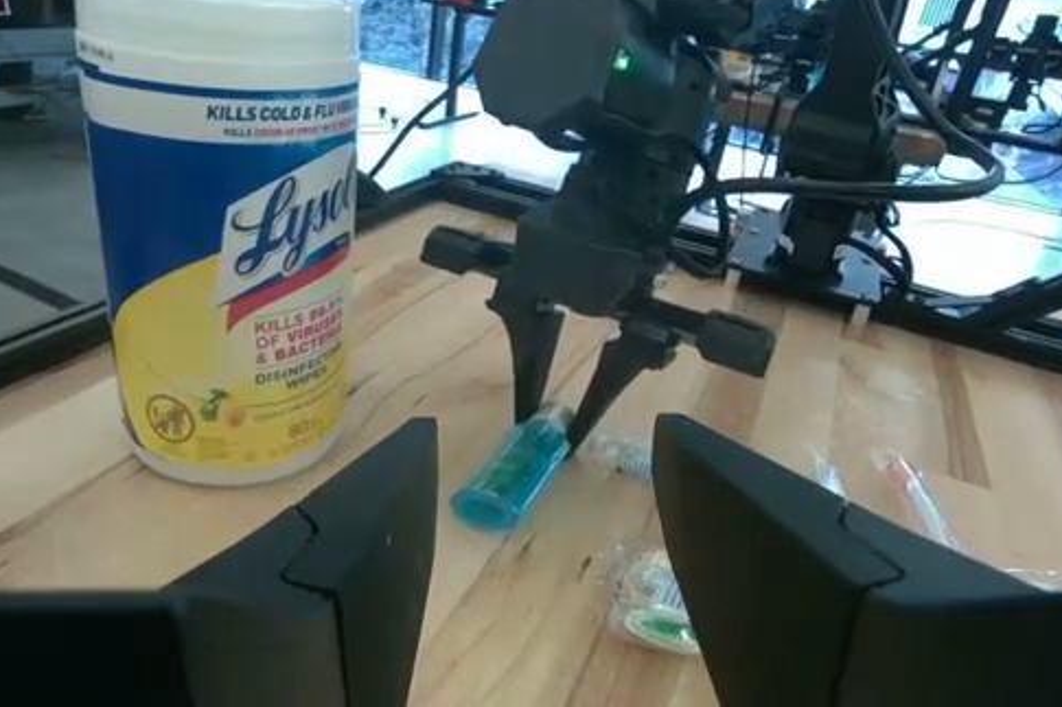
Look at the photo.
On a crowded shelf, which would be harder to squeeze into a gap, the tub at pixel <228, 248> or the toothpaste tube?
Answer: the tub
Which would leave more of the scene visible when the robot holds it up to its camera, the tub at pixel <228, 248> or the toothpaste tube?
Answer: the toothpaste tube
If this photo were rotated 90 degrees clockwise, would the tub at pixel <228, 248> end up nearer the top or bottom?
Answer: top
